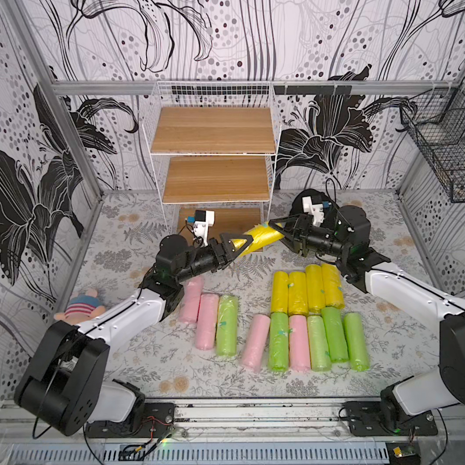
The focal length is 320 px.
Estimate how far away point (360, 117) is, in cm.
104.6
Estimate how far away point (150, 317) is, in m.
0.598
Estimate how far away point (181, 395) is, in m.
0.792
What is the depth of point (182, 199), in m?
0.882
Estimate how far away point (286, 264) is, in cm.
103.3
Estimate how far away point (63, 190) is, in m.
1.056
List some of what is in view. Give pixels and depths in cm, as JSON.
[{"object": "metal base rail", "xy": [297, 432], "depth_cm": 74.2}]
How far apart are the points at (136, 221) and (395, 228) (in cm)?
92.0
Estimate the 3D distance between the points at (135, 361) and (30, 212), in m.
0.491
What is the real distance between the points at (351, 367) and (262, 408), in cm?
24.8
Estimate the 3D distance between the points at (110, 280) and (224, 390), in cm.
47.5
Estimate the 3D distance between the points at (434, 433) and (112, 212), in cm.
112.9
